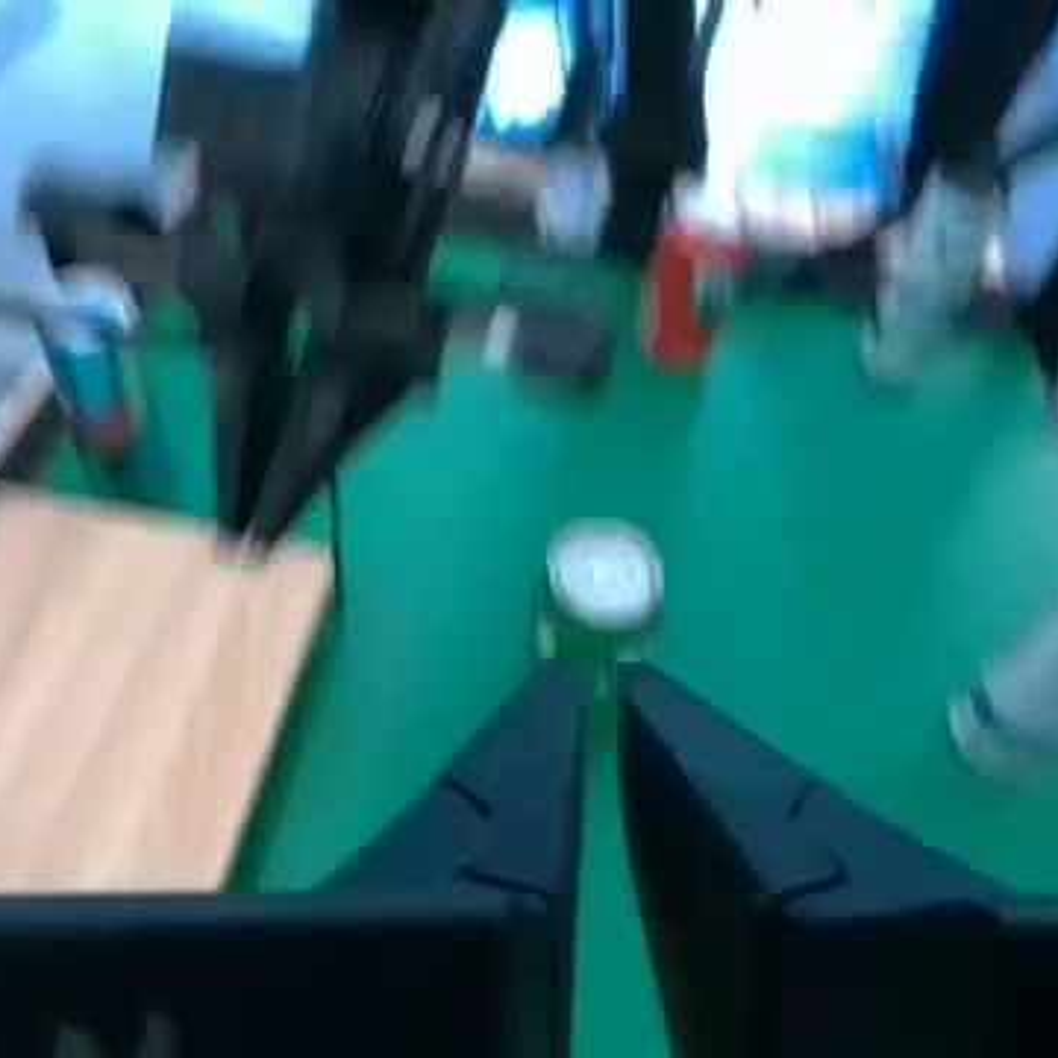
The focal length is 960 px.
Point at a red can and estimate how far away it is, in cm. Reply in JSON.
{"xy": [697, 260], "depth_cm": 66.8}
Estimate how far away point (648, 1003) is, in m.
0.45
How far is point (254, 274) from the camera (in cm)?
27.6
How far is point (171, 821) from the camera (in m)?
0.43
